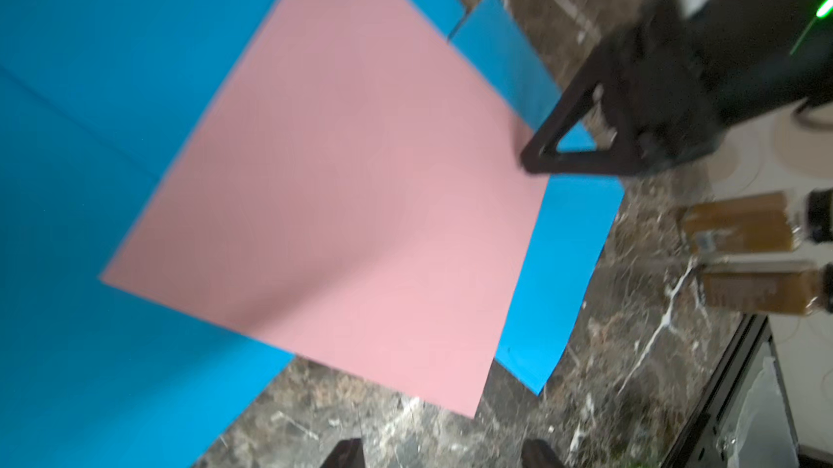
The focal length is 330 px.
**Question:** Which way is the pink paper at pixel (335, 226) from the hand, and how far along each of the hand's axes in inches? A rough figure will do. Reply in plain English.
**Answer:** The fingertips need to go 2 in to the left, 1 in up and 4 in forward.

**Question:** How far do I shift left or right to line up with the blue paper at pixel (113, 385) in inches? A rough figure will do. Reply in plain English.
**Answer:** Should be 5 in to the left.

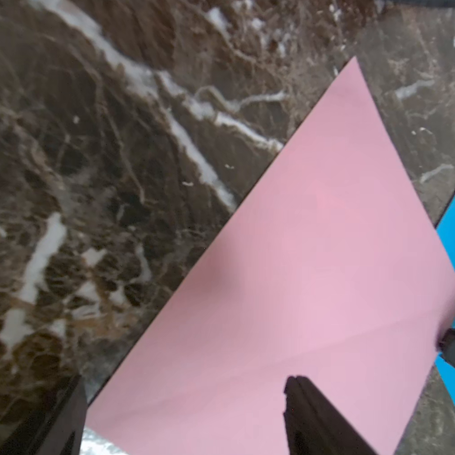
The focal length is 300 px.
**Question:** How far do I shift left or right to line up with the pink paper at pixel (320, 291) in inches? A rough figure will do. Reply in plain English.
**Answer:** Should be 3 in to the right.

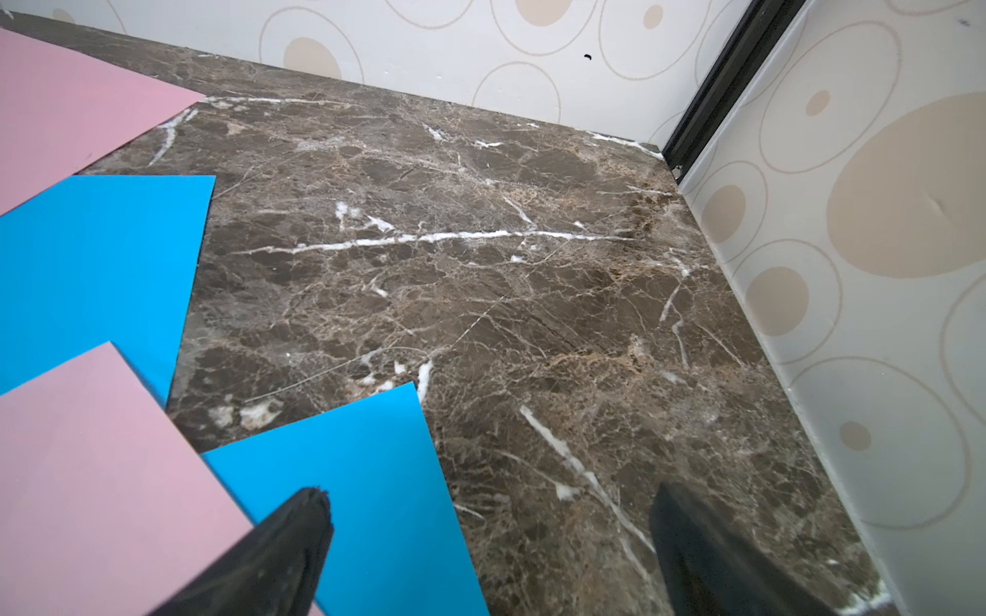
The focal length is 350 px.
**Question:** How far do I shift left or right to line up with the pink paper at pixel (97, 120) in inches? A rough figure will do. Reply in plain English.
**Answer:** Should be 11 in to the left.

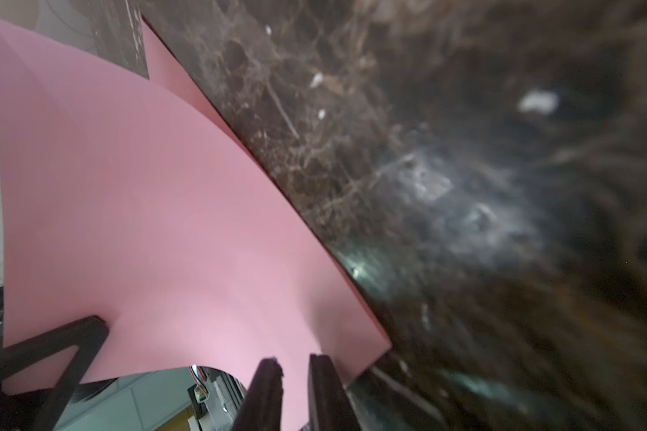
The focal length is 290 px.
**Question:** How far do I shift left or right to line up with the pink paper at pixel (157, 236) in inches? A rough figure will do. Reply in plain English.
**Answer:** Should be 3 in to the left.

